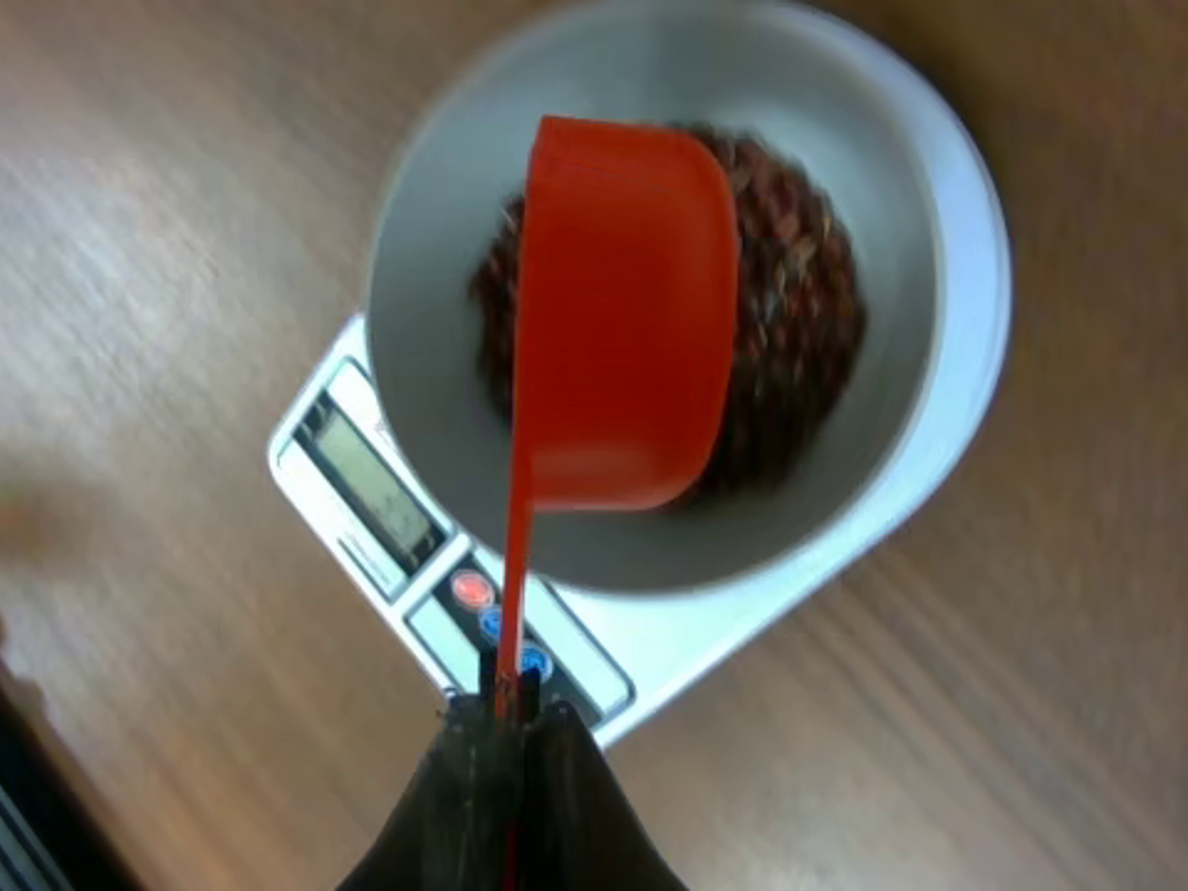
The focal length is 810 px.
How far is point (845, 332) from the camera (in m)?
0.182
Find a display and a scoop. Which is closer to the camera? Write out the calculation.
Display: at (394, 508), depth ≈ 26.8 cm
Scoop: at (624, 332), depth ≈ 8.6 cm
Depths: 8.6 < 26.8
Closer to the camera: scoop
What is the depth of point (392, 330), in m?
0.187
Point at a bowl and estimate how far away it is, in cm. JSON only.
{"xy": [763, 70], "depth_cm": 16.0}
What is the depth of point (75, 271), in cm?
34.0
